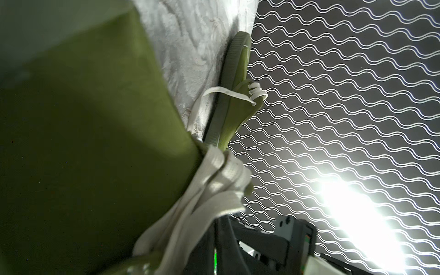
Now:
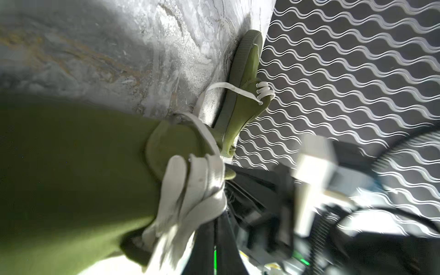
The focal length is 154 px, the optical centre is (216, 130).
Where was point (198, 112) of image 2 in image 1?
[194, 115]
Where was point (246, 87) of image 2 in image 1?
[239, 89]
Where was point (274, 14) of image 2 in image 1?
[257, 17]
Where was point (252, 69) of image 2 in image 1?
[244, 70]
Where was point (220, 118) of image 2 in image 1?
[214, 120]
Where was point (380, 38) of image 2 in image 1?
[351, 41]
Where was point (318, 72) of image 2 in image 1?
[299, 73]
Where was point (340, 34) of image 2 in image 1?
[318, 38]
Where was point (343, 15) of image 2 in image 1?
[319, 20]
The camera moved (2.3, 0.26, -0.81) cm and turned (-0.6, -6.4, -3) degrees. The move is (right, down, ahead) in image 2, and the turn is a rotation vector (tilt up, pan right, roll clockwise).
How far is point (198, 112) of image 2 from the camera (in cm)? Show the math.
Same point in image 1: (194, 115)
Lens distortion: small
With the camera's turn undone = (194, 115) rotated by (0.6, 6.4, 3) degrees = (212, 113)
Parallax in x = 212 − 198 = 14 px
Pixels from centre = 212 − 216 = -4 px
Depth = (focal length × move right − pixels from centre × move ahead) ÷ parallax = (154 × 2.3 − (-4) × (-0.81)) ÷ 14 = (354.2 − 3.24) ÷ 14 = 350.96 ÷ 14 = 25.1 cm
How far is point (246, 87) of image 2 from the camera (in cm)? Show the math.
Same point in image 1: (239, 89)
Lens distortion: small
With the camera's turn undone = (239, 89) rotated by (0.6, 6.4, 3) degrees = (259, 88)
Parallax in x = 259 − 246 = 13 px
Pixels from centre = 259 − 216 = 43 px
Depth = (focal length × move right − pixels from centre × move ahead) ÷ parallax = (154 × 2.3 − 43 × (-0.81)) ÷ 13 = (354.2 − (-34.83)) ÷ 13 = 389.03 ÷ 13 = 29.9 cm
